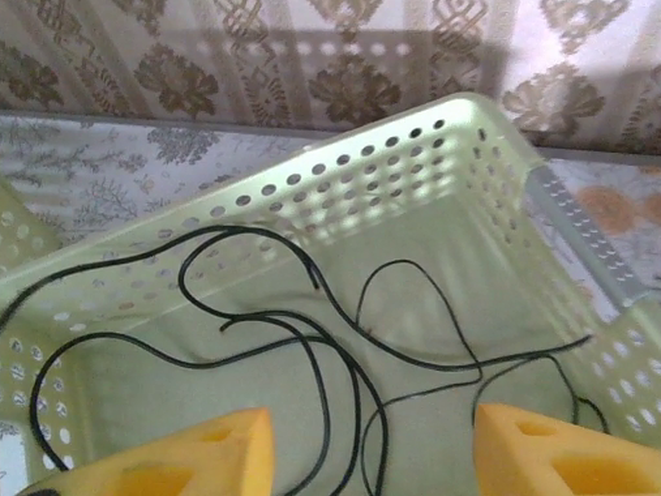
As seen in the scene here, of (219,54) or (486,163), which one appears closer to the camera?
(486,163)

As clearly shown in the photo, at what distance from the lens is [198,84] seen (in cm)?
40.2

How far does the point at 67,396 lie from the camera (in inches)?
11.62

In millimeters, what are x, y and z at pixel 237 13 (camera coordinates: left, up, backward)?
(61, 155, -337)

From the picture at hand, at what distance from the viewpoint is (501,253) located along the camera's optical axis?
31.0cm

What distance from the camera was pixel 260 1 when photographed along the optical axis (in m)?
0.325

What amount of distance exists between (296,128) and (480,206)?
0.584ft

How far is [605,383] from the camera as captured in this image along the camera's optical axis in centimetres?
24.9

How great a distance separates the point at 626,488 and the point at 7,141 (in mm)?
486

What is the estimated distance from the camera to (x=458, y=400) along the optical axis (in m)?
0.277

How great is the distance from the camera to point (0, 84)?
45.3 cm

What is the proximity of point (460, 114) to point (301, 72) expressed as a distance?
0.449 feet

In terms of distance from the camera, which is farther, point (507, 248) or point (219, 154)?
point (219, 154)

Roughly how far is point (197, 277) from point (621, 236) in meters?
0.270

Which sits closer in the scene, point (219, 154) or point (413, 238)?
point (413, 238)

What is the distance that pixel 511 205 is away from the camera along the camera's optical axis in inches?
11.01

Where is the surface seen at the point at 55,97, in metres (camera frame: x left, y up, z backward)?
(0.238, 0.131, -0.453)

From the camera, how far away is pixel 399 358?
0.290 m

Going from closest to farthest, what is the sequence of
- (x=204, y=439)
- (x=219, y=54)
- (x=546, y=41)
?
(x=204, y=439) → (x=546, y=41) → (x=219, y=54)

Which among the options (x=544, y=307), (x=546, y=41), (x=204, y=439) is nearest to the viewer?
(x=204, y=439)

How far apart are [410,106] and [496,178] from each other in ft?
0.387

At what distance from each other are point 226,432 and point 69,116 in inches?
17.22

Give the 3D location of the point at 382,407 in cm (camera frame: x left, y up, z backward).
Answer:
(-2.9, -8.7, -27.7)
